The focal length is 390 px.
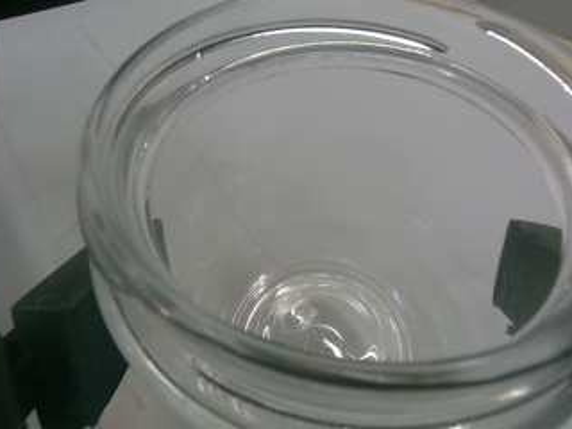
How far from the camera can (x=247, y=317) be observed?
0.589ft

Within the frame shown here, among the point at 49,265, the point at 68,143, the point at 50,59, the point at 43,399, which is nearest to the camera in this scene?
the point at 43,399

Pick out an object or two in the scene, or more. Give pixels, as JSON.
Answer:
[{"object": "clear glass jar", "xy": [365, 233]}]

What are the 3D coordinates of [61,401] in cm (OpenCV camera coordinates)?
(-3.7, 3.0, 6.4)

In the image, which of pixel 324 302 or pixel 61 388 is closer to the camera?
pixel 61 388

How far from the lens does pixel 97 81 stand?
31.1cm

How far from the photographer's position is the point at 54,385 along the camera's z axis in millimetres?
63

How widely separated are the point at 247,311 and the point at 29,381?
0.124 m

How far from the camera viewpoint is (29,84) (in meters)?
0.309

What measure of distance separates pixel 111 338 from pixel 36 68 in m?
0.335

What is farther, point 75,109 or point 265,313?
point 75,109

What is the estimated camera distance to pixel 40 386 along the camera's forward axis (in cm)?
6.3

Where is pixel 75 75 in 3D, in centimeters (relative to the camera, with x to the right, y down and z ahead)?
(-16.9, -11.2, 31.6)

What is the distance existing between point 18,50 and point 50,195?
0.186 m

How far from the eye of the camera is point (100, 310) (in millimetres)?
70

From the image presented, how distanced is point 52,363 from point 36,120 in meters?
0.277

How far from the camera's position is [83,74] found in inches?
12.49

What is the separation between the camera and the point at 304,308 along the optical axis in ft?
0.590
